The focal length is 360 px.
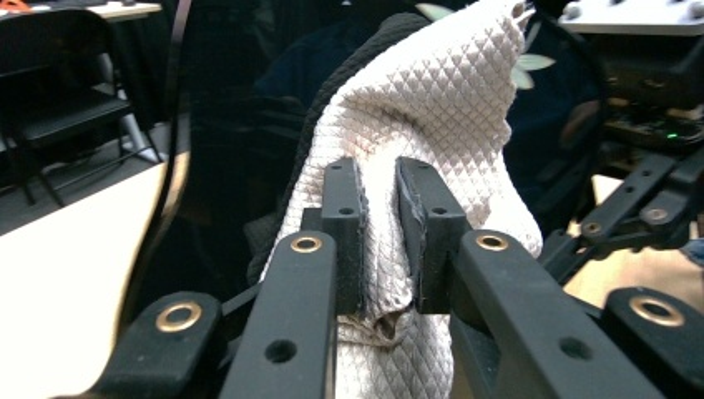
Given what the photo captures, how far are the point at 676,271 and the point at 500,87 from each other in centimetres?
32.5

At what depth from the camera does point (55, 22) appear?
3.764 ft

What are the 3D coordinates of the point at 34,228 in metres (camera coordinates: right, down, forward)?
(-0.347, 0.031, 0.390)

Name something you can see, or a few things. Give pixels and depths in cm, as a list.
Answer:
- cream quilted cloth (415, 133): 11.3 cm

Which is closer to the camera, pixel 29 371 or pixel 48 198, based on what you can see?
pixel 29 371

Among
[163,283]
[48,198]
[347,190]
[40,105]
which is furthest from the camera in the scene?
[48,198]

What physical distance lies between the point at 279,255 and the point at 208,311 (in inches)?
0.64

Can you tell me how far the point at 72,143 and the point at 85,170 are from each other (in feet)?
0.538

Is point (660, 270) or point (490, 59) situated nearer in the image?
point (490, 59)

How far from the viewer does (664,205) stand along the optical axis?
0.464 ft

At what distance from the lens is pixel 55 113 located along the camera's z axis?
4.361ft

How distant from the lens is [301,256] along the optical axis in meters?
0.069

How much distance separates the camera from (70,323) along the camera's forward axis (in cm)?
28.5

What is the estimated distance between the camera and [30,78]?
1367 millimetres

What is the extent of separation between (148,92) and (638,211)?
7.477 feet

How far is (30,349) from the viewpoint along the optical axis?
0.875 ft

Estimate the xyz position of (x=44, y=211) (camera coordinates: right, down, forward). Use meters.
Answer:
(-1.302, 0.051, 1.511)

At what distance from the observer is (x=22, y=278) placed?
1.076 ft
